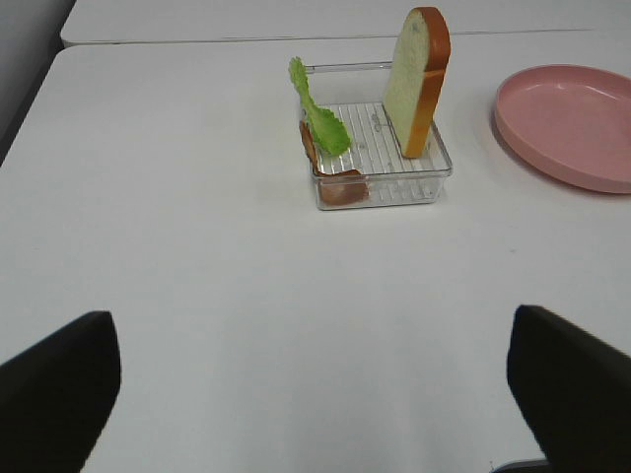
> Does the TCP fall short of the bread slice near (x=424, y=46) after 29 inches along its heading?
No.
> what sideways move puts the gripper in line with the bread slice near (x=424, y=46), in inches? Positive means right.
4.2
